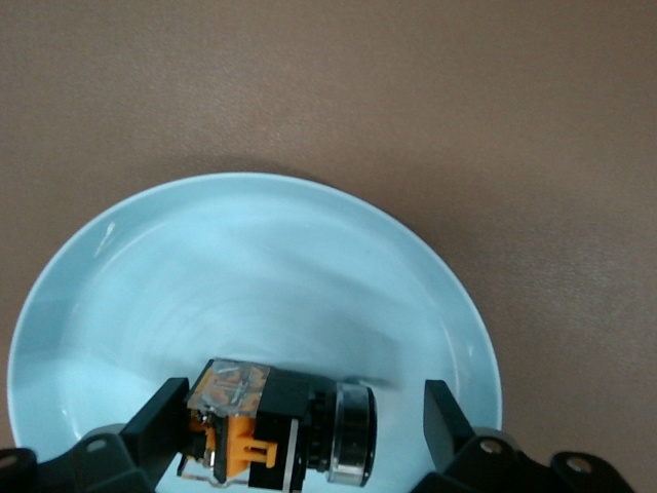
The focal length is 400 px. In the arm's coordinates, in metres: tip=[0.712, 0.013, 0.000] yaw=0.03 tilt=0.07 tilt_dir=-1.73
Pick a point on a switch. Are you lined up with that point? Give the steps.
Switch: pixel (277, 422)
Where the gripper would land: (306, 401)
Offset right in the image: about -0.007 m
Offset up in the image: about 0.009 m (measured parallel to the ground, though from here the point appears below the landing spot)
Image right, in the arm's axes = (cos(yaw), sin(yaw)) = (cos(0.03), sin(0.03)) = (1.000, 0.030)
Image up, in the arm's axes = (-sin(yaw), cos(yaw)) = (-0.030, 1.000)
Move = offset right * image right + offset up * image up = -0.007 * (1.000, 0.030) + 0.009 * (-0.030, 1.000) = (-0.007, 0.009) m
Target = tip + move = (0.712, 0.013) + (-0.007, 0.009) = (0.705, 0.022) m
Distance to move = sqrt((-0.007)^2 + 0.009^2) = 0.011 m
Lined up (within 0.02 m)? 0.011 < 0.02, so yes
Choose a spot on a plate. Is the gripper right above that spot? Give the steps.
Plate: pixel (258, 257)
Where the gripper would land: (306, 401)
Offset right in the image: about -0.016 m
Offset up in the image: about 0.061 m
Image right, in the arm's axes = (cos(yaw), sin(yaw)) = (cos(0.03), sin(0.03)) = (1.000, 0.030)
Image up, in the arm's axes = (-sin(yaw), cos(yaw)) = (-0.030, 1.000)
Move = offset right * image right + offset up * image up = -0.016 * (1.000, 0.030) + 0.061 * (-0.030, 1.000) = (-0.018, 0.061) m
Target = tip + move = (0.712, 0.013) + (-0.018, 0.061) = (0.694, 0.074) m
Distance to move = sqrt((-0.018)^2 + 0.061^2) = 0.064 m
Lined up (within 0.02 m)? 0.064 >= 0.02, so no
